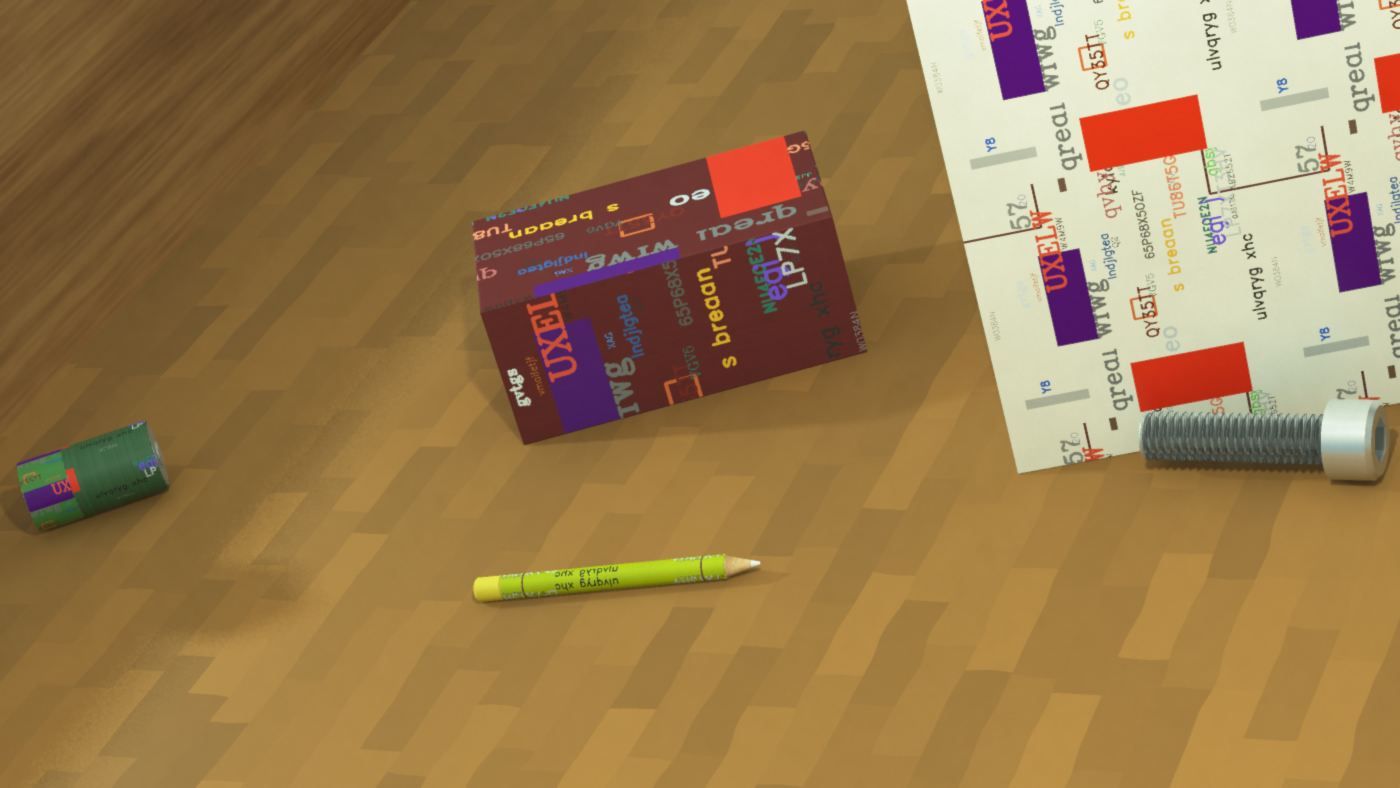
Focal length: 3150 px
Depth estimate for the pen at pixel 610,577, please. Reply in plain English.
127 cm.
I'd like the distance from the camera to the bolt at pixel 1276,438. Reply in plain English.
121 cm or so.
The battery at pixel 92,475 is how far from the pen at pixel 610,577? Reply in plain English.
About 28 cm.
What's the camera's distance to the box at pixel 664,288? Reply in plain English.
That's 135 cm.
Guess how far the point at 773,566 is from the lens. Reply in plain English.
It's 126 cm away.
